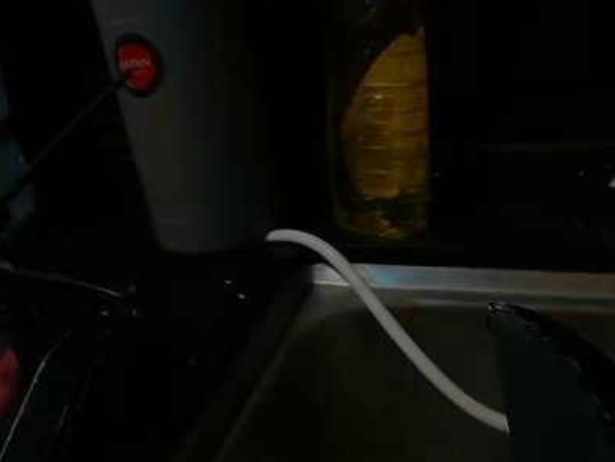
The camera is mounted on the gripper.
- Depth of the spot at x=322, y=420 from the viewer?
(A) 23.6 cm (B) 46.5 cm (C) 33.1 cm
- (B)
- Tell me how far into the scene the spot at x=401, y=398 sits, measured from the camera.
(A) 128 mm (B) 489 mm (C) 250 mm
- (B)
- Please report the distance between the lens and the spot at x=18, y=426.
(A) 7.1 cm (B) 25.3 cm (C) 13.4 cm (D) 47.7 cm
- (A)
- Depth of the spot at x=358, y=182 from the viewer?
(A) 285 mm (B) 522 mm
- (B)
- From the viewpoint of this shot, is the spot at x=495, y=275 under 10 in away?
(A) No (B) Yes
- (A)
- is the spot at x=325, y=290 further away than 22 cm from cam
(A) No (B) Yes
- (B)
